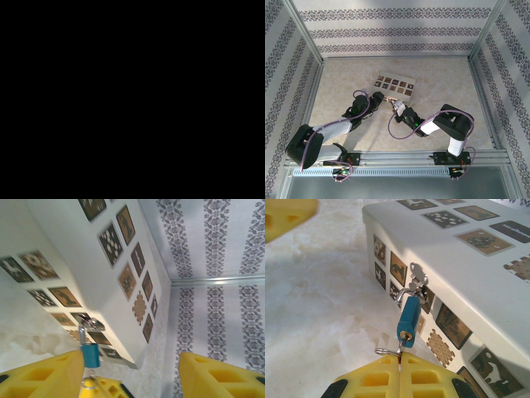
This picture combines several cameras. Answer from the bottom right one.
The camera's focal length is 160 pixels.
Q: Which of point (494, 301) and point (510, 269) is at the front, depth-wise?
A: point (494, 301)
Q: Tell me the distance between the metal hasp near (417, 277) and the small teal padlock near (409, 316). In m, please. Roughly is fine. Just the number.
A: 0.04
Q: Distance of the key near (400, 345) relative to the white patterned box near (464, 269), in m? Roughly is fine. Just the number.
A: 0.06
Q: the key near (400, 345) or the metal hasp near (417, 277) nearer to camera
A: key
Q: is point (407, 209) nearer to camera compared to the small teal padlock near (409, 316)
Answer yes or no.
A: no
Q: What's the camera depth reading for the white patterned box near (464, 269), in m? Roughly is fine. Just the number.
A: 0.11
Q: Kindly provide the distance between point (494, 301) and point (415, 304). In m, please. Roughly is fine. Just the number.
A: 0.04
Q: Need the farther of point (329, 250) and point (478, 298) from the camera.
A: point (329, 250)
